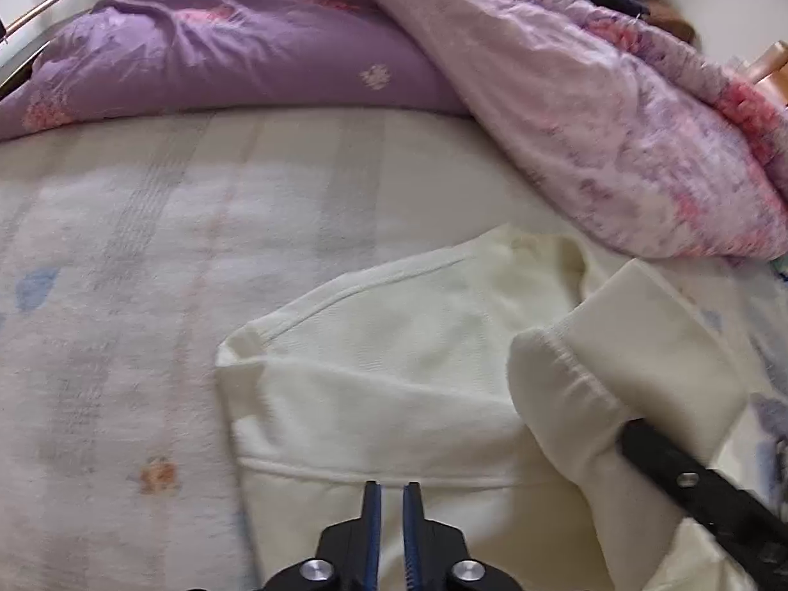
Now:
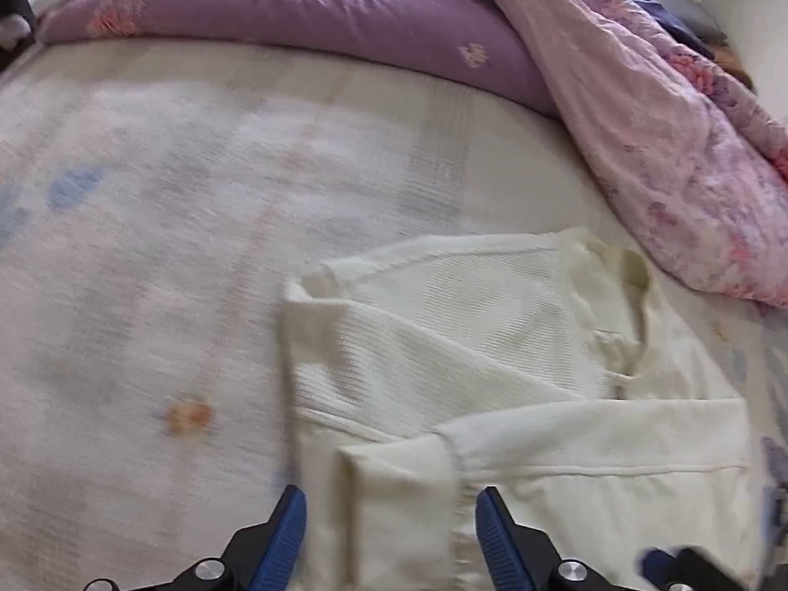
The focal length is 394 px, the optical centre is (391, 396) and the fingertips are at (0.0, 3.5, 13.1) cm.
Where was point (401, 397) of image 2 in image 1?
[324, 435]
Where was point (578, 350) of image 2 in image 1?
[507, 353]
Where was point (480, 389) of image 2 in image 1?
[401, 414]
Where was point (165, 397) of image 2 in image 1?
[136, 462]
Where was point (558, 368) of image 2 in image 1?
[486, 375]
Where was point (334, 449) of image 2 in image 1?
[270, 490]
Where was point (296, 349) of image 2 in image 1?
[232, 406]
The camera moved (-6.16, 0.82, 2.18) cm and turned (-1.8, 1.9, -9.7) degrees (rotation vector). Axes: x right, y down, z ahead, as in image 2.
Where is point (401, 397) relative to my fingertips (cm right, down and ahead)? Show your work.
In image 1: (324, 435)
Lens distortion: small
Corrected for the turn = (324, 435) rotated by (1.8, -1.9, 9.7) degrees = (306, 410)
Shift in x = 306 - 401 = -95 px
Pixels from centre = 306 - 391 = -85 px
Depth = (focal length · move right - pixels from centre · move ahead) / shift = (394 · (-6.16) - (-85) · 2.18) / (-95) = (-2427.04 - (-185.3)) / (-95) = -2241.74 / (-95) = 23.6 cm
Right of the camera = (x - centre x) · depth / focal length = (401 - 391) · 23.6 / 394 = 0.6 cm
Down from the camera = (y - centre y) · depth / focal length = (397 - 396) · 23.6 / 394 = 0.1 cm
Offset = (right, down, depth) - fingertips = (0.6, 0.1, 23.6) - (0.0, 3.5, 13.1) = (0.6, -3.4, 10.5) cm
If I closed now, would that point be between the fingertips? no
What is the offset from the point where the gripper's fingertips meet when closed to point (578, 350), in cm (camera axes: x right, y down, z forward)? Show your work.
In image 1: (507, 353)
Lens distortion: too large to triangulate
Depth ≈ 29.3 cm
Right of the camera ≈ 15.2 cm
Down from the camera ≈ -3.8 cm
Offset = (right, down, depth) - fingertips = (15.2, -3.8, 29.3) - (0.0, 3.5, 13.1) = (15.2, -7.3, 16.2) cm
If I closed now, would that point be between the fingertips? no
